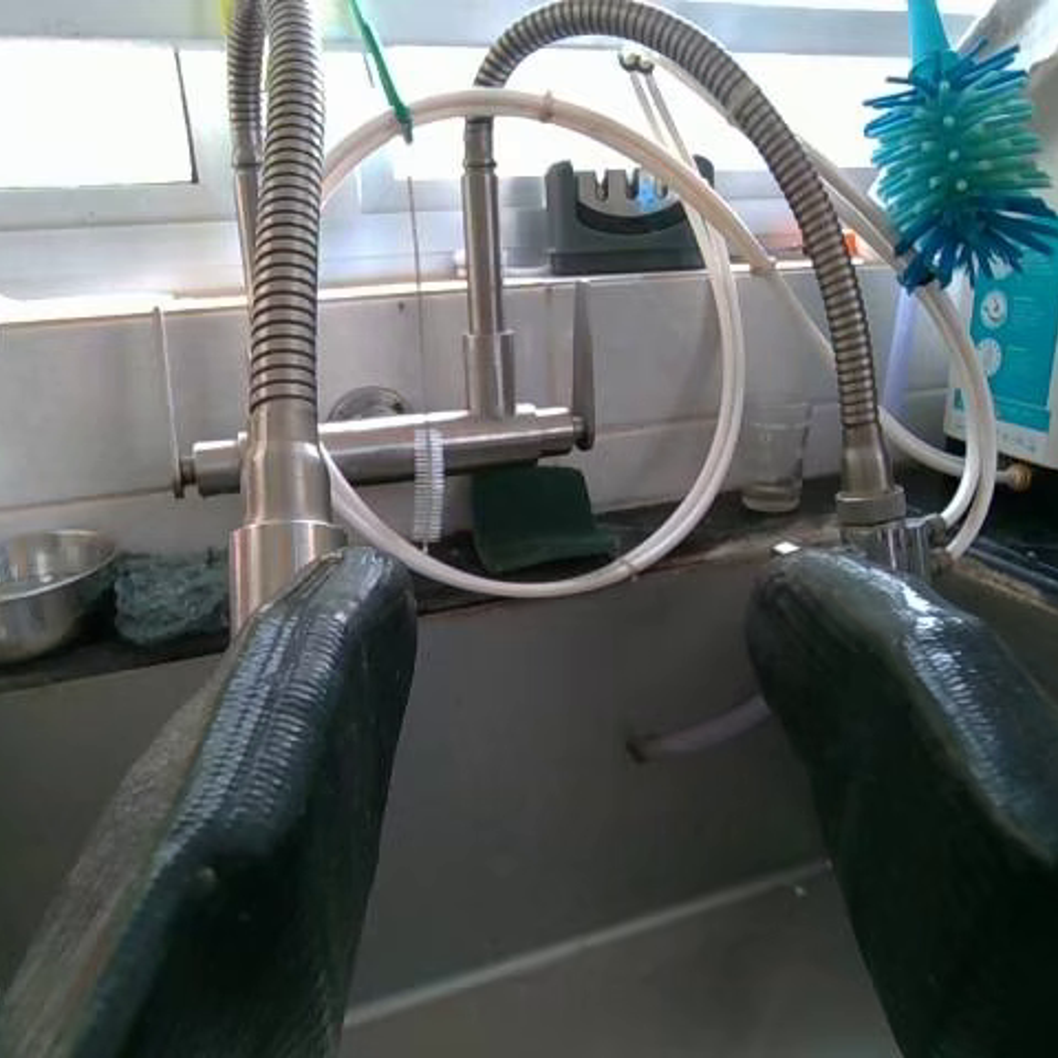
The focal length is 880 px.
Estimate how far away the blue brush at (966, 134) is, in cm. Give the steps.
Actual size ~ 5.8 cm
Edge pixels: (872, 154), (1030, 121)
Size in pixels = sqrt((1030 - 872)**2 + (154 - 121)**2) = 161 px
Distance = focal length * actual size / size in pixels = 880 * 5.8 / 161 = 31.7 cm
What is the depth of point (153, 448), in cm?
40.2
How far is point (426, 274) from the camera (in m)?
0.47
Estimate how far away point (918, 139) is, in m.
0.33
